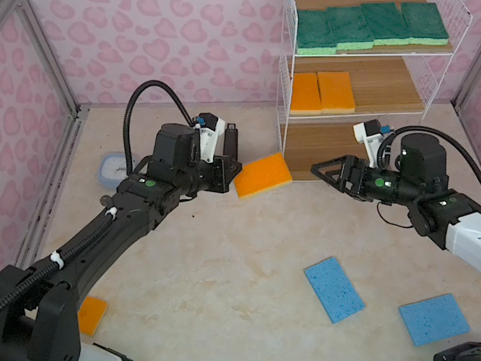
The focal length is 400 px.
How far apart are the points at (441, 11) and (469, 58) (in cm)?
44.5
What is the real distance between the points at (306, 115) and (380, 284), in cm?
40.4
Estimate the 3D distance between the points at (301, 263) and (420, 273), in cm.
26.3
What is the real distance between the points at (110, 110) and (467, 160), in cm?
96.3
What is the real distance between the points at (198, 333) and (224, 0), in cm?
76.6
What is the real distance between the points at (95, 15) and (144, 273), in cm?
64.7
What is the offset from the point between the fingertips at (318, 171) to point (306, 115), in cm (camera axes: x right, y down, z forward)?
-1.2, -11.3, 8.1
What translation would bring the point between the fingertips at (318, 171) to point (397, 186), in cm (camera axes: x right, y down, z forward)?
11.3, 1.7, -10.8
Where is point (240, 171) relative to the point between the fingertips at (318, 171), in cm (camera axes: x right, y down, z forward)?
-15.4, 0.4, 3.9
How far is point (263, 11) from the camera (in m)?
1.032
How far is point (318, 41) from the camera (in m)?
0.723
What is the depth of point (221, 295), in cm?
87.1
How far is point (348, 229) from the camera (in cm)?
96.9
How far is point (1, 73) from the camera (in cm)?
93.9
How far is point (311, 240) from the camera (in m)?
0.951
